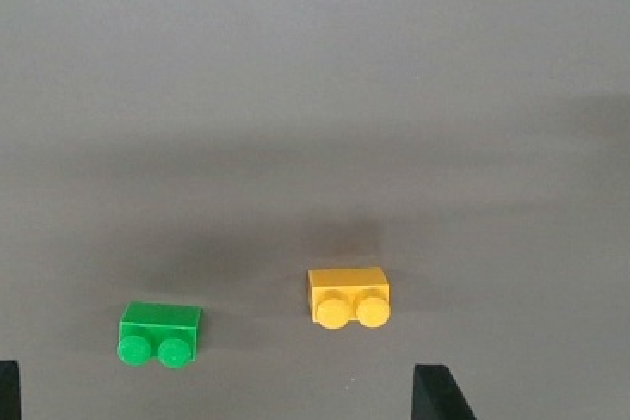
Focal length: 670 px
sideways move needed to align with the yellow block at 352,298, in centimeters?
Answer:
Right 8.1 cm
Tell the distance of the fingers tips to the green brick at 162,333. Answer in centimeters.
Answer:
38.9 cm
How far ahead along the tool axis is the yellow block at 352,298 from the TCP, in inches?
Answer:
14.2 in
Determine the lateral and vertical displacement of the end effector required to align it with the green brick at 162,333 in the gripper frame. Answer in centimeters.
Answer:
Left 7.0 cm, then down 13.4 cm
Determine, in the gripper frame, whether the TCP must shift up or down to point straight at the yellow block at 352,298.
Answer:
Down
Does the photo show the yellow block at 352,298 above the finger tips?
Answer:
Yes
